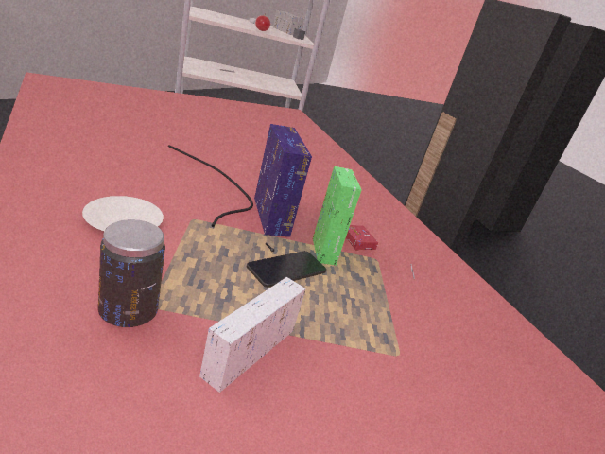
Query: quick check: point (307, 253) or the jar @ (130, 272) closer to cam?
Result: the jar @ (130, 272)
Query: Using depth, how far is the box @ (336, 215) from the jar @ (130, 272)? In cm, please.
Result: roughly 42.1 cm
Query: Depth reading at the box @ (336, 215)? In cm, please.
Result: roughly 91.4 cm
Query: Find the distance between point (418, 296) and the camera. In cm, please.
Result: roughly 95.0 cm
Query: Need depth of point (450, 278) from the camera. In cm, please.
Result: roughly 104.7 cm
